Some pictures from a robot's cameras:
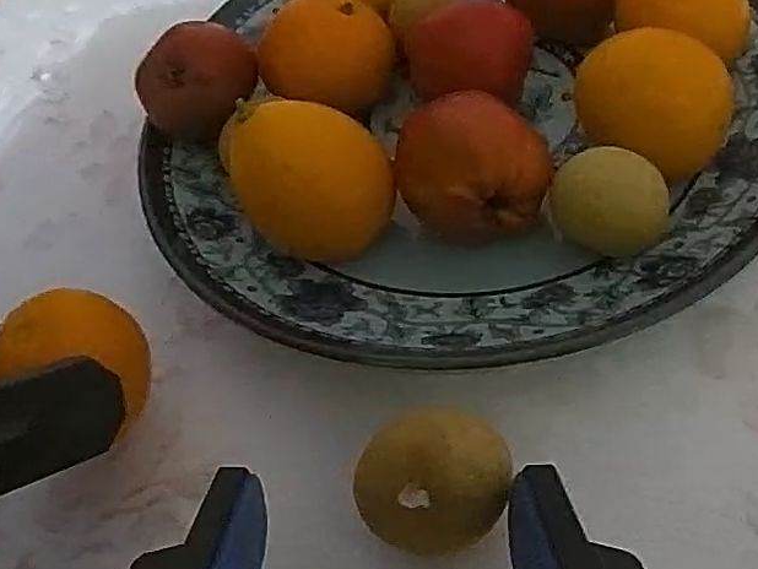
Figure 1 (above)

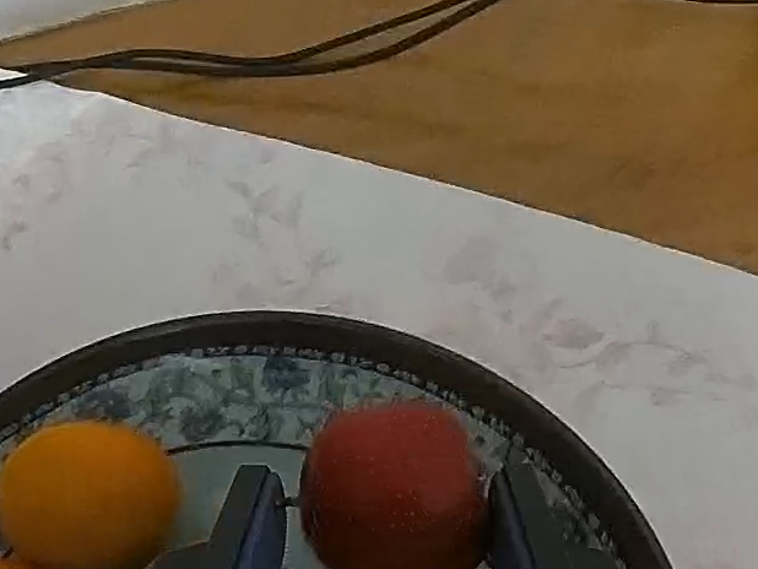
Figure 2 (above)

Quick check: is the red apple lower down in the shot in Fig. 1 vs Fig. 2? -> no
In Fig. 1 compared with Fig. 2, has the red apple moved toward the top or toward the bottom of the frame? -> toward the top
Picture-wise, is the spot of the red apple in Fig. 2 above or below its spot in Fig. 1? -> below
